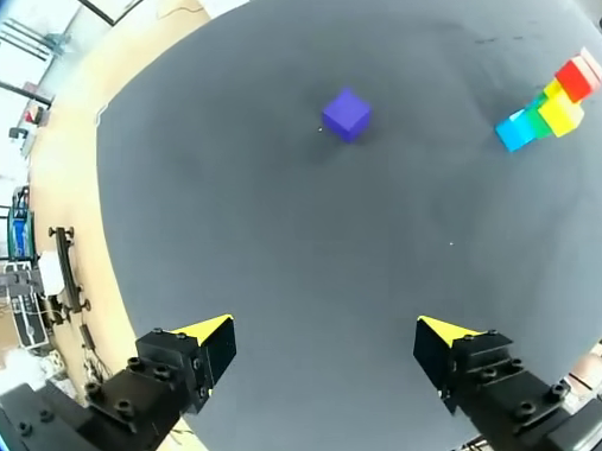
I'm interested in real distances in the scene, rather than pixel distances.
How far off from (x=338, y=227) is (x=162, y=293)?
0.222m

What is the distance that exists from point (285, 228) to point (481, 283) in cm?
19.4

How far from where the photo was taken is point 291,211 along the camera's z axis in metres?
0.228

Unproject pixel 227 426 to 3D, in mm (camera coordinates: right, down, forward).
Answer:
(-105, 264, 241)

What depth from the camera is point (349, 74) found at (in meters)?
0.221

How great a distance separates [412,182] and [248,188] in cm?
15.3

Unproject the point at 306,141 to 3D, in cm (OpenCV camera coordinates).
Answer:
(0.5, -7.9, 22.7)

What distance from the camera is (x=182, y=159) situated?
0.850 feet

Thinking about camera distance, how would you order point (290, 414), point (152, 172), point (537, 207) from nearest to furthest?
point (537, 207), point (290, 414), point (152, 172)

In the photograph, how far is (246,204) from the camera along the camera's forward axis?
0.238m

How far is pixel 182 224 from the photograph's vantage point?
25.5 centimetres

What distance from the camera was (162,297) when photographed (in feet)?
0.856

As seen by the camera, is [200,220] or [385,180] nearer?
[385,180]

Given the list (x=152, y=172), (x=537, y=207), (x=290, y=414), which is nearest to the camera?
(x=537, y=207)

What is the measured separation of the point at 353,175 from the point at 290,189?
0.193ft

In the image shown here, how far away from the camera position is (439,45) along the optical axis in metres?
0.200

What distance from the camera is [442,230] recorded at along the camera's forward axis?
197mm

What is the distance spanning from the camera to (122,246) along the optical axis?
280mm

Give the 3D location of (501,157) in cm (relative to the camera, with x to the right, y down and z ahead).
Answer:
(19.9, -7.0, 18.4)

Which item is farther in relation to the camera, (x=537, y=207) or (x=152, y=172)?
(x=152, y=172)

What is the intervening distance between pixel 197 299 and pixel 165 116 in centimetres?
23.1

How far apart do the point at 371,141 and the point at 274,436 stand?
0.352m

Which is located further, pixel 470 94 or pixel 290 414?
pixel 290 414
